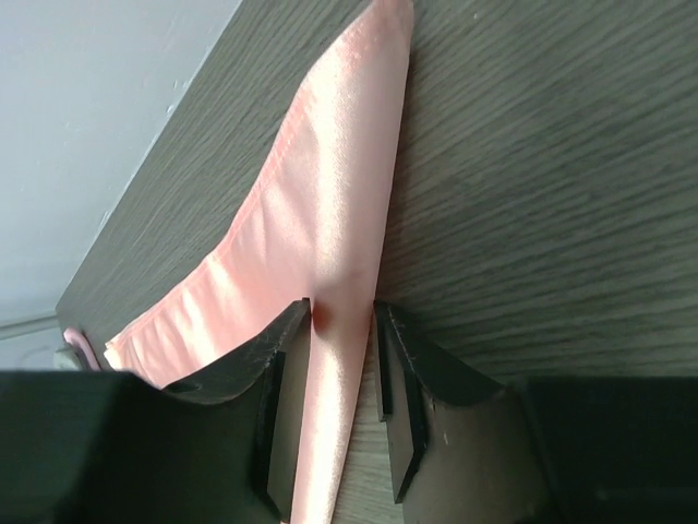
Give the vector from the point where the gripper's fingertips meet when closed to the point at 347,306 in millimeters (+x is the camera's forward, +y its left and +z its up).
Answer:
(1, -2, 2)

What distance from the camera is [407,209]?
135 millimetres

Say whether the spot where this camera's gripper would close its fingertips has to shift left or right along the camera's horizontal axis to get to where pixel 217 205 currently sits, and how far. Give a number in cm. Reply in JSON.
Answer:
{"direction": "left", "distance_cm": 6.7}

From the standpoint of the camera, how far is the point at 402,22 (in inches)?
4.66

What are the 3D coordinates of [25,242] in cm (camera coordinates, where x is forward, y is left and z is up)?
(37.8, 29.1, 1.7)

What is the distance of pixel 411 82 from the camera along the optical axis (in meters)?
0.125

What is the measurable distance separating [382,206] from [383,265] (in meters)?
0.022

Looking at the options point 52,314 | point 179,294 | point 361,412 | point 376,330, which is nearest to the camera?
point 376,330

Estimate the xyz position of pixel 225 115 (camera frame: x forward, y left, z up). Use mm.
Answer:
(204, 60, 70)

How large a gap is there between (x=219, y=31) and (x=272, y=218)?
0.304 ft

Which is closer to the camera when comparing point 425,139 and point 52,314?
point 425,139

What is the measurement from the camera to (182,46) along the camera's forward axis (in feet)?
0.640

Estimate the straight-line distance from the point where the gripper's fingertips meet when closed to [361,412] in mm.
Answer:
47

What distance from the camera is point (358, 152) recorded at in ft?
0.432

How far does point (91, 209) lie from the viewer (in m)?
0.348

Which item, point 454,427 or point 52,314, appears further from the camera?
point 52,314

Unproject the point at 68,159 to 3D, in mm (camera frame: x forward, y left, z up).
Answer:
(261, 174, 63)

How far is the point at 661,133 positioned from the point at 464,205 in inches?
1.88

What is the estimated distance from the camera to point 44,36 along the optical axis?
165 mm

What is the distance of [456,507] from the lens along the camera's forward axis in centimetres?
5.6

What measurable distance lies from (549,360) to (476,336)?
0.069ft

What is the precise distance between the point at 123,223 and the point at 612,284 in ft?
1.158

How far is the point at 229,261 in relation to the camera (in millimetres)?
218

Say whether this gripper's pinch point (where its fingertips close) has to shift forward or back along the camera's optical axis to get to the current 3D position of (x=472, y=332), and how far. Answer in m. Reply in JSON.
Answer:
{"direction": "back", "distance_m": 0.024}

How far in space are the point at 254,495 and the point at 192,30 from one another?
190 mm

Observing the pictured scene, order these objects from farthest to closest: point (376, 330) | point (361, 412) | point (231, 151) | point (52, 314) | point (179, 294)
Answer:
1. point (52, 314)
2. point (179, 294)
3. point (231, 151)
4. point (361, 412)
5. point (376, 330)
